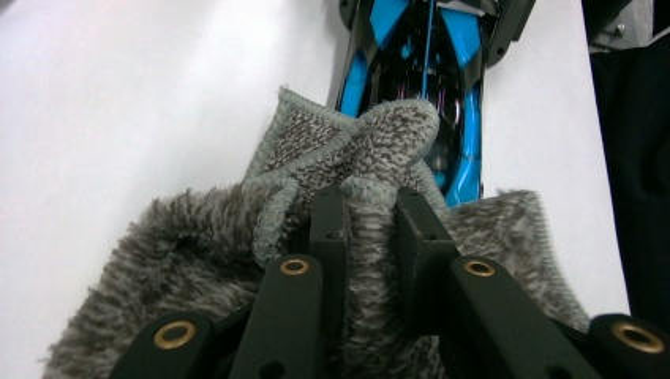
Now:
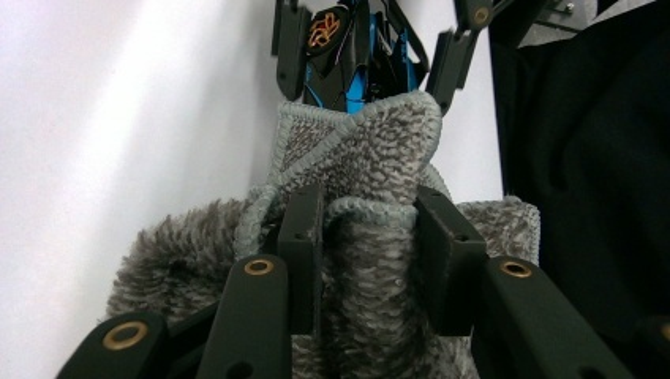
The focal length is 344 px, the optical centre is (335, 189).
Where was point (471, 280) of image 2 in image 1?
on the gripper
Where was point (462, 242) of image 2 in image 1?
on the gripper
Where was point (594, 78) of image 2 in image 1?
out of view
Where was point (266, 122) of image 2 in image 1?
hidden
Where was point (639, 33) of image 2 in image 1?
out of view
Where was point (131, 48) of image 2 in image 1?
[218, 15]
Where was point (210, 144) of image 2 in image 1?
hidden
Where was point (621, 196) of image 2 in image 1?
out of view
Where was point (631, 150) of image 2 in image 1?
out of view
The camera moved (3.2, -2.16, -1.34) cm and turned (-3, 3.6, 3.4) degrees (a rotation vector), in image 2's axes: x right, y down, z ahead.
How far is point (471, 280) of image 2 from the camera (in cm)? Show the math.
In image 1: it moves with the camera, so can't triangulate
Depth ≈ 7.5 cm
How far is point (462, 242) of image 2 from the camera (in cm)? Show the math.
In image 1: it moves with the camera, so can't triangulate
Depth ≈ 7.3 cm
